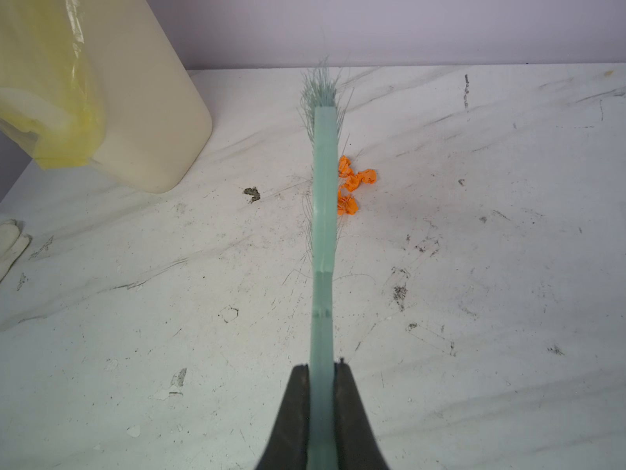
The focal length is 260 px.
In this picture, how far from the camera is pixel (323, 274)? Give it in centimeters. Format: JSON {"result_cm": 9.6}
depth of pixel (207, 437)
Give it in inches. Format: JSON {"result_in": 11.7}
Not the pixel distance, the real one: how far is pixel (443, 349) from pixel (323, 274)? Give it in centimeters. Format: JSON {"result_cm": 25.4}
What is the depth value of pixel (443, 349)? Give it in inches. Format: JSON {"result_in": 11.2}
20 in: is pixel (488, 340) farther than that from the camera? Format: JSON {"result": false}
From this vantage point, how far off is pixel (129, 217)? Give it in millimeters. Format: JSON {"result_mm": 444}
